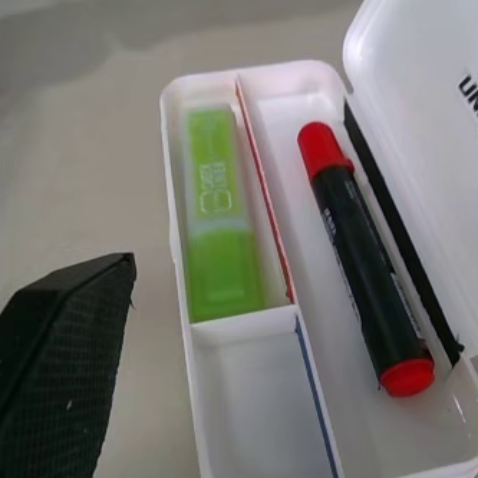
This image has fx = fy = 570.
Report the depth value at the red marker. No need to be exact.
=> approx. 0.20 metres
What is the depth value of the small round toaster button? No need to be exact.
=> no small round toaster button visible
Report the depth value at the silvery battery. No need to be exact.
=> not found
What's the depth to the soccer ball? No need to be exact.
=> not in this picture
